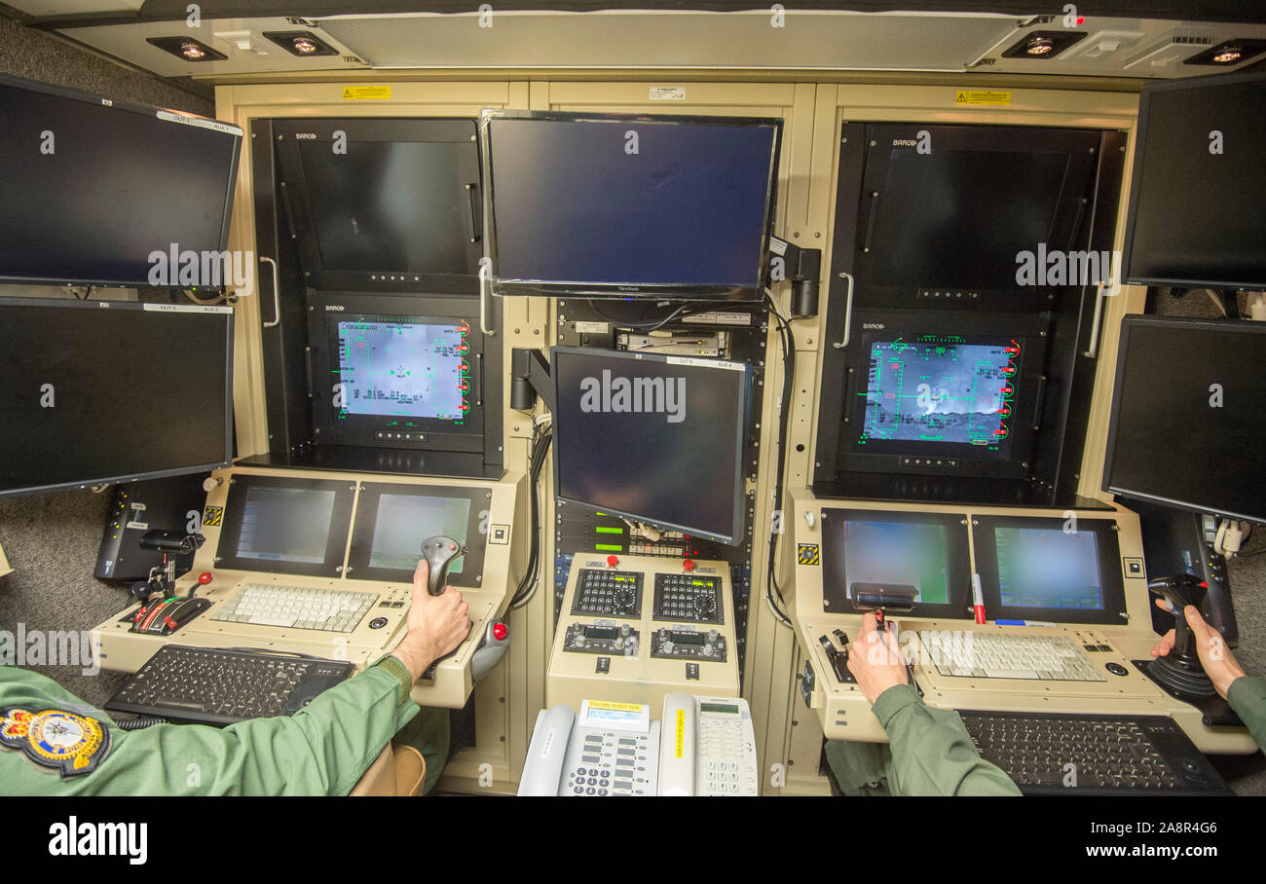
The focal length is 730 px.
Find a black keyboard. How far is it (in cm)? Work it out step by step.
Pixel: (1093, 755)
Edge pixels: (971, 737), (1216, 773)
Size in pixels = sqrt((1216 - 971)**2 + (773 - 737)**2) = 248 px
True size ~ 39.0 cm
Distance = focal length * true size / size in pixels = 730 * 39.0 / 248 = 114.8 cm
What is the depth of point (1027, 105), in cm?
143.4
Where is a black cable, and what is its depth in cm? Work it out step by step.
Pixel: (780, 459)
Edge pixels: (772, 299), (777, 615)
Size in pixels = sqrt((777 - 772)**2 + (615 - 299)**2) = 316 px
True size ~ 67.0 cm
Distance = focal length * true size / size in pixels = 730 * 67.0 / 316 = 154.8 cm
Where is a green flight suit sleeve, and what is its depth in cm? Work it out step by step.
Pixel: (935, 750)
Edge pixels: (875, 701), (1017, 794)
Size in pixels = sqrt((1017 - 875)**2 + (794 - 701)**2) = 170 px
True size ~ 24.3 cm
Distance = focal length * true size / size in pixels = 730 * 24.3 / 170 = 104.3 cm
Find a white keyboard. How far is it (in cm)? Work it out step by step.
Pixel: (1008, 656)
Edge pixels: (923, 647), (1106, 678)
Size in pixels = sqrt((1106 - 923)**2 + (678 - 647)**2) = 186 px
True size ~ 33.9 cm
Distance = focal length * true size / size in pixels = 730 * 33.9 / 186 = 133.0 cm
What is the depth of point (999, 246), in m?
1.513
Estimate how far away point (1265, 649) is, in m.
1.315
